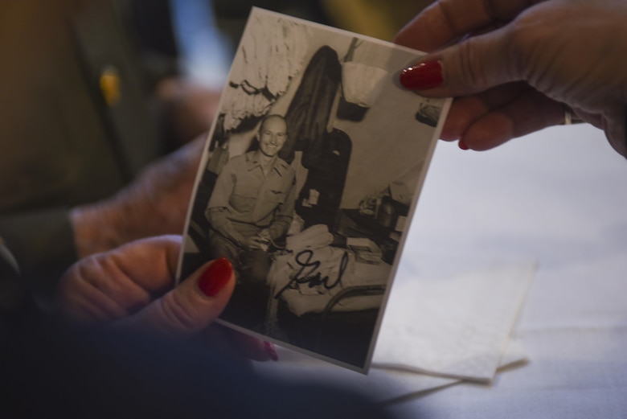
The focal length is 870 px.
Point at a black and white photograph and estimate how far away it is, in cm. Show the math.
Position in the image: (313, 185)
Opposite edges: (297, 349), (325, 27)
Apparent size = √((325 - 297)² + (349 - 27)²) = 323 px
Physical size ≈ 15.0 cm
Distance from the camera = focal length · physical size / apparent size = 870 · 15.0 / 323 = 40.4 cm
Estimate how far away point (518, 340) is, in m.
0.45
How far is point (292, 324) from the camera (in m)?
0.41
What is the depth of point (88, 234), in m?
0.57
